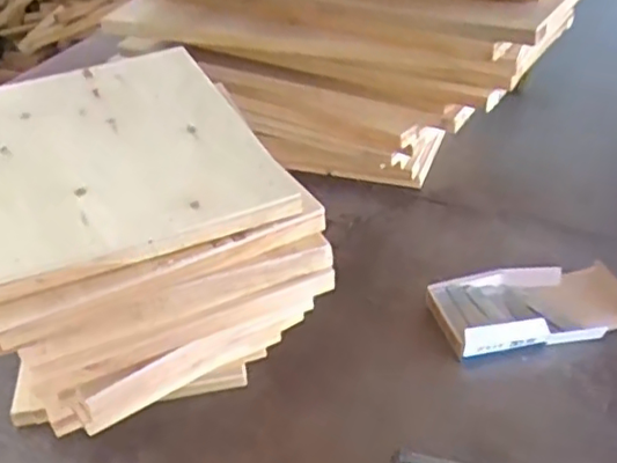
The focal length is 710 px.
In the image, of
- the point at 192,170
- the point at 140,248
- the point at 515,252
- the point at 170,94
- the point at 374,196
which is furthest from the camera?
the point at 374,196

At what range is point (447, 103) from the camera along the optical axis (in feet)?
3.556

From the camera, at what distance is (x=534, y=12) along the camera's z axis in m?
0.994

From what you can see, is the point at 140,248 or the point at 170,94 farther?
the point at 170,94

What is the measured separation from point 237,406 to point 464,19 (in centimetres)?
63.6

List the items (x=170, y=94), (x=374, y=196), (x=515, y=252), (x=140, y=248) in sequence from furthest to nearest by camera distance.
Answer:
(x=374, y=196)
(x=515, y=252)
(x=170, y=94)
(x=140, y=248)

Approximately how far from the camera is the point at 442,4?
3.452 feet

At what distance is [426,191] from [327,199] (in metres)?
0.178

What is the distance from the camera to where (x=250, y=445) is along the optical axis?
32.72 inches

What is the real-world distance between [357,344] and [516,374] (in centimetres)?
20.6

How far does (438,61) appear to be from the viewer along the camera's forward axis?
3.506 ft

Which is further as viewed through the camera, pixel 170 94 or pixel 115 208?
pixel 170 94

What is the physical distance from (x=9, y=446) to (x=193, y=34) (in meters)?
0.740

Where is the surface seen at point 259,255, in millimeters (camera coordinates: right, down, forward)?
(-42, 21, 611)

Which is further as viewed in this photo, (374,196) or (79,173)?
(374,196)

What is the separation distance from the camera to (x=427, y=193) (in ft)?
4.142

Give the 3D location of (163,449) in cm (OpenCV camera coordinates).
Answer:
(-17.1, 25.7, 83.0)

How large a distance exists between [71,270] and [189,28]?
2.567 feet

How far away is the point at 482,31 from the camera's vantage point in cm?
102.7

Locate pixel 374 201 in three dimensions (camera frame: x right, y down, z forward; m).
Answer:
(0.114, -0.051, 1.228)

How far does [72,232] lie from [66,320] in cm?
7.5

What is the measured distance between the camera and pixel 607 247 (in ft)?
3.756

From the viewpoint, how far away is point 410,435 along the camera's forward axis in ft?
2.744
